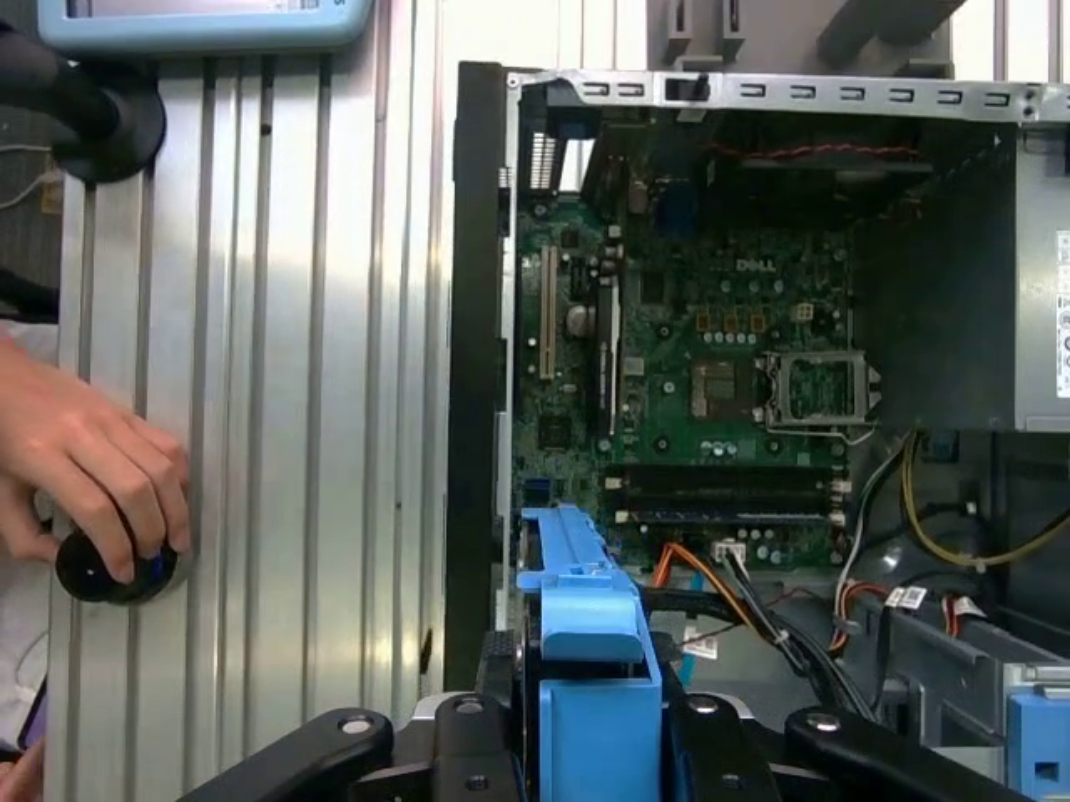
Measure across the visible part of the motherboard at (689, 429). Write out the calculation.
Real size ≈ 20.4 cm
Endpoints: (686, 541), (695, 232)
Size in the image = √((695 − 686)² + (541 − 232)²) = 309 px
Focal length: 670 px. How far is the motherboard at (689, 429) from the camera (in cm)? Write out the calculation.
Depth = focal length × real size ÷ size in the image = 670 × 20.4 ÷ 309 = 44.2 cm
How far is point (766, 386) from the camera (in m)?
0.439
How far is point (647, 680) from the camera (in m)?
0.117
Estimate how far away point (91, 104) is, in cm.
42.3
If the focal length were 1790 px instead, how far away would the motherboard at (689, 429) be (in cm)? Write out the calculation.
Depth = focal length × real size ÷ size in the image = 1790 × 20.4 ÷ 309 = 118.2 cm
